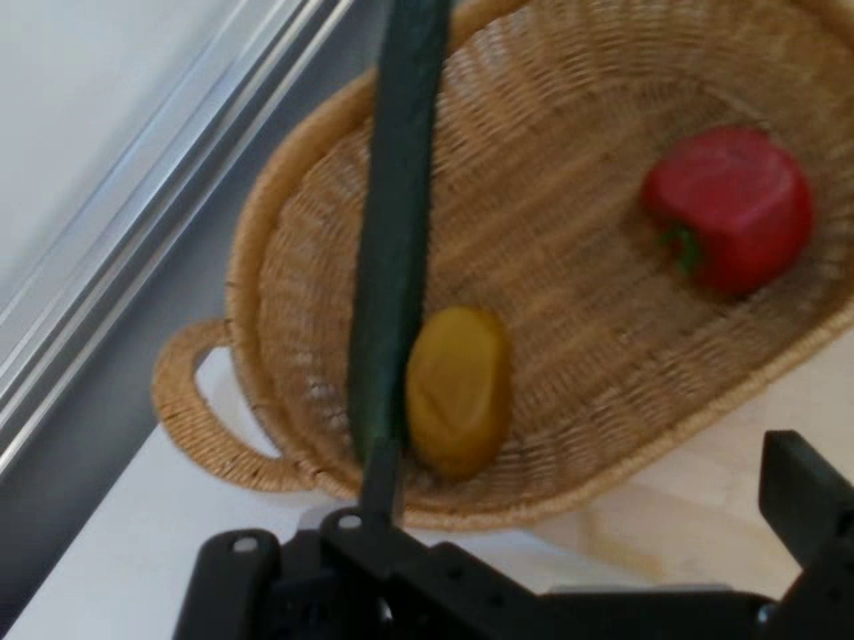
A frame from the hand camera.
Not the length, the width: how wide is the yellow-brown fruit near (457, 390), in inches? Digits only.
2.1

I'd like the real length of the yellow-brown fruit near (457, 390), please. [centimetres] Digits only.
9.0

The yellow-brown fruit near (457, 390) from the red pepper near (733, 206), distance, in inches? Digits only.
6.2

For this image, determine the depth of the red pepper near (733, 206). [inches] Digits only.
15.0

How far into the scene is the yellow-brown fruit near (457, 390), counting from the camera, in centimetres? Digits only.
40.0

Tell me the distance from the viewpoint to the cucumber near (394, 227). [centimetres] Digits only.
43.2

